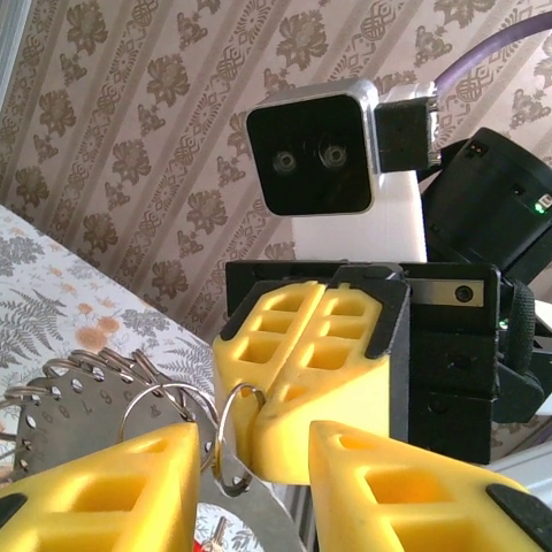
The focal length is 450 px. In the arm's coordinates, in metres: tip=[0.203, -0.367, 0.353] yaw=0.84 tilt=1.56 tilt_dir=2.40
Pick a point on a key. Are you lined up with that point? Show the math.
Key: pixel (221, 528)
Spot straight below the gripper: (232, 471)
Offset right in the image: about 0.143 m, ignoring height (the point only appears left of the landing spot because of the viewpoint)
Offset up in the image: about 0.221 m, ignoring height (the point only appears below the landing spot because of the viewpoint)
Image right, in the arm's axes = (cos(yaw), sin(yaw)) = (cos(0.84), sin(0.84)) = (0.667, 0.745)
Image up, in the arm's axes = (-sin(yaw), cos(yaw)) = (-0.745, 0.667)
Move = offset right * image right + offset up * image up = 0.143 * (0.667, 0.745) + 0.221 * (-0.745, 0.667) = (-0.069, 0.254) m
Target = tip + move = (0.203, -0.367) + (-0.069, 0.254) = (0.134, -0.113) m
Length of the move = sqrt((-0.069)^2 + 0.254^2) = 0.263 m
Lined up (within 0.02 m)? 0.263 >= 0.02, so no
